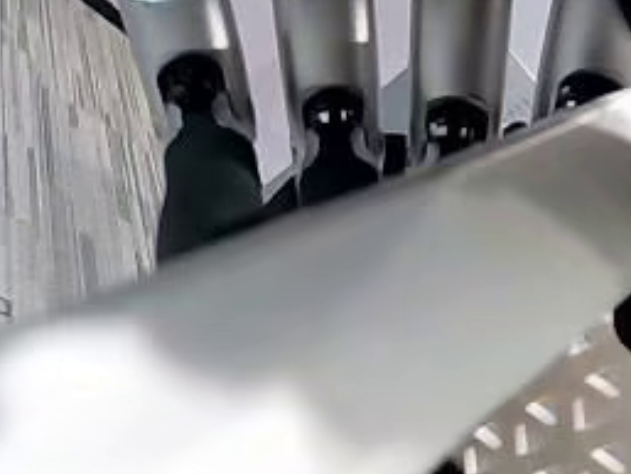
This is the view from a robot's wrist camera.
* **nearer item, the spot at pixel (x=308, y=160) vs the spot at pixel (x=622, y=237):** The spot at pixel (x=622, y=237)
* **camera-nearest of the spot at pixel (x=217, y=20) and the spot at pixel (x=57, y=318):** The spot at pixel (x=57, y=318)
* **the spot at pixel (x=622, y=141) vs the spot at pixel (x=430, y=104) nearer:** The spot at pixel (x=622, y=141)
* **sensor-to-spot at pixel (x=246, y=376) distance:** 0.068 m
